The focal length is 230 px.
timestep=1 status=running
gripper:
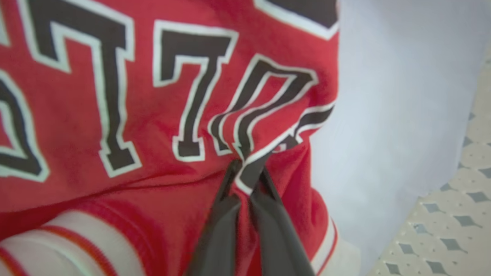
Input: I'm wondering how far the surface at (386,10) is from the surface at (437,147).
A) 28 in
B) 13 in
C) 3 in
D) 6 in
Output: D) 6 in
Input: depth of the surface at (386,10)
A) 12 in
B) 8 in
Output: B) 8 in
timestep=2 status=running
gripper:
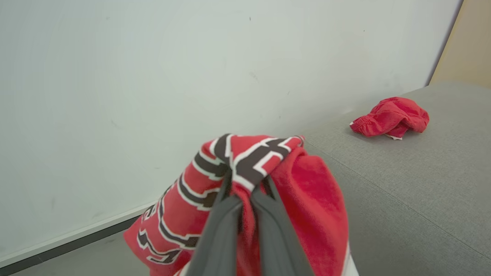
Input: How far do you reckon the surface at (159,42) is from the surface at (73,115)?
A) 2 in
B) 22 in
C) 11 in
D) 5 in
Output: C) 11 in
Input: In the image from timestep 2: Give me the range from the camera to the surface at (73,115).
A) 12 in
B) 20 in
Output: B) 20 in
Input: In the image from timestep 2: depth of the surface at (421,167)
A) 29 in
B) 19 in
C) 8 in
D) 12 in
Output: B) 19 in
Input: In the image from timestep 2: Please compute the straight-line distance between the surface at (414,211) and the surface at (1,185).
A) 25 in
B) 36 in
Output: B) 36 in
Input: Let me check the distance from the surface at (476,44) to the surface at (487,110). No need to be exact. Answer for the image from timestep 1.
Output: 3 in.
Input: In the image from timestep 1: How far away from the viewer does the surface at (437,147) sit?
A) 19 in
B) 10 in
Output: B) 10 in
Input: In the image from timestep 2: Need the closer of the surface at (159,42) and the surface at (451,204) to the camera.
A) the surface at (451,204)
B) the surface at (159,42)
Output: A) the surface at (451,204)
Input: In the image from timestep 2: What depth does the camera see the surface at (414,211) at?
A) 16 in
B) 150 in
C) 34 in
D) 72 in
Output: A) 16 in
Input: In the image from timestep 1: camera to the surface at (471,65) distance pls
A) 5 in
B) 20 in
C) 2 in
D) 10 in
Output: D) 10 in
